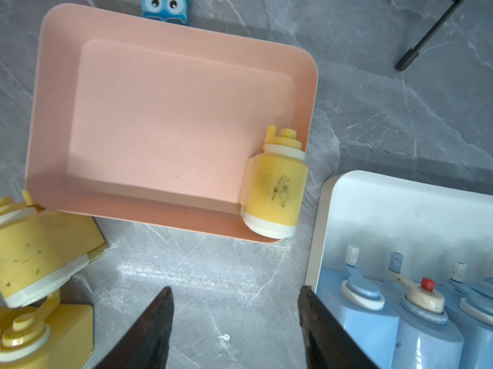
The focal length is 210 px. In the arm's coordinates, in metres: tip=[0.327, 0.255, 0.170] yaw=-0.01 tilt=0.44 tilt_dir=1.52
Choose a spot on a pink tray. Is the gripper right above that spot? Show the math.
Pink tray: pixel (170, 37)
Spot straight below the gripper: (235, 226)
Gap right in the picture ~ -0.068 m
Gap up in the picture ~ 0.186 m
Picture right, in the arm's axes = (cos(yaw), sin(yaw)) = (cos(-0.01), sin(-0.01)) = (1.000, -0.010)
Picture up, in the arm's axes = (-sin(yaw), cos(yaw)) = (0.010, 1.000)
Move = gap right * picture right + gap up * picture up = -0.068 * (1.000, -0.010) + 0.186 * (0.010, 1.000) = (-0.066, 0.187) m
Goal = tip + move = (0.327, 0.255) + (-0.066, 0.187) = (0.261, 0.442) m
Length of the move = sqrt((-0.066)**2 + 0.187**2) = 0.198 m
Lined up (within 0.02 m)? 0.198 >= 0.02, so no
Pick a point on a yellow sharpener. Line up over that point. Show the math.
Yellow sharpener: pixel (275, 182)
Spot straight below the gripper: (235, 226)
Gap right in the picture ~ 0.032 m
Gap up in the picture ~ 0.047 m
Picture right, in the arm's axes = (cos(yaw), sin(yaw)) = (cos(-0.01), sin(-0.01)) = (1.000, -0.010)
Picture up, in the arm's axes = (-sin(yaw), cos(yaw)) = (0.010, 1.000)
Move = gap right * picture right + gap up * picture up = 0.032 * (1.000, -0.010) + 0.047 * (0.010, 1.000) = (0.032, 0.047) m
Goal = tip + move = (0.327, 0.255) + (0.032, 0.047) = (0.359, 0.302) m
Length of the move = sqrt(0.032**2 + 0.047**2) = 0.057 m
Lined up before the move (within 0.02 m)? 0.057 >= 0.02, so no
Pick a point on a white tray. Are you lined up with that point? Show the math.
White tray: pixel (411, 203)
Spot straight below the gripper: (235, 226)
Gap right in the picture ~ 0.217 m
Gap up in the picture ~ 0.020 m
Picture right, in the arm's axes = (cos(yaw), sin(yaw)) = (cos(-0.01), sin(-0.01)) = (1.000, -0.010)
Picture up, in the arm's axes = (-sin(yaw), cos(yaw)) = (0.010, 1.000)
Move = gap right * picture right + gap up * picture up = 0.217 * (1.000, -0.010) + 0.020 * (0.010, 1.000) = (0.217, 0.018) m
Goal = tip + move = (0.327, 0.255) + (0.217, 0.018) = (0.544, 0.273) m
Length of the move = sqrt(0.217**2 + 0.018**2) = 0.218 m
Lined up (within 0.02 m)? 0.218 >= 0.02, so no
